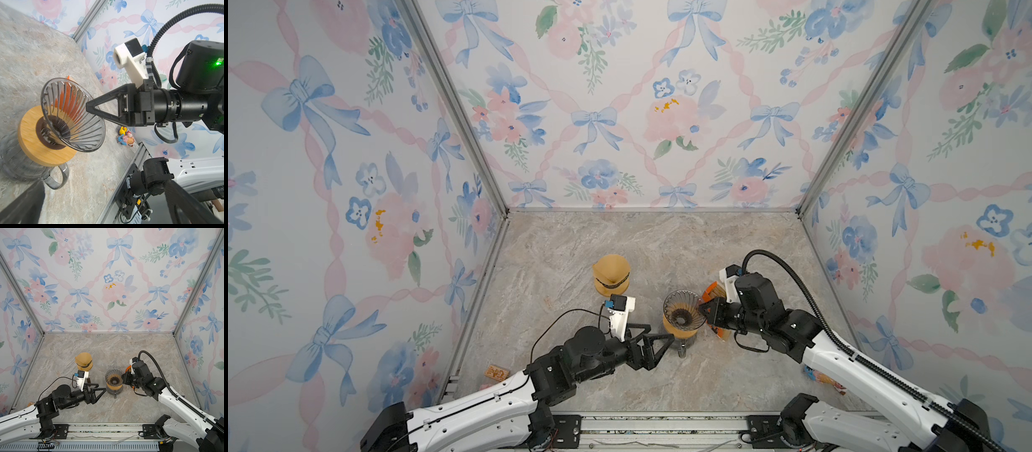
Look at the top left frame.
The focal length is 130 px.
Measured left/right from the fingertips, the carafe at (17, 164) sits 5.6 in to the left.
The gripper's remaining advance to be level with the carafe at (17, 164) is 3.5 in.
